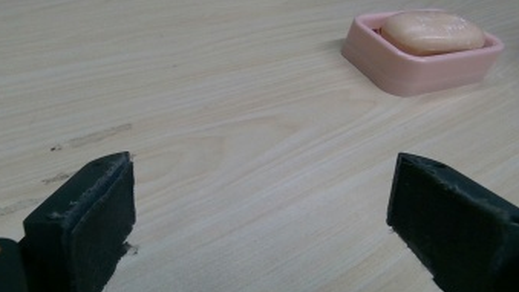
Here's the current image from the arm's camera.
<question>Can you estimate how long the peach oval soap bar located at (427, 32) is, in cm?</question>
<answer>Around 8.8 centimetres.</answer>
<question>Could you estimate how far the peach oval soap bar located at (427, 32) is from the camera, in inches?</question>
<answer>Around 10.8 inches.</answer>
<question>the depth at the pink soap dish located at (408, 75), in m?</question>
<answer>Around 0.270 metres.</answer>
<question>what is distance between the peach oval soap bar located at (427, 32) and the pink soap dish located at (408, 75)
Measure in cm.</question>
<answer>Around 4.2 centimetres.</answer>
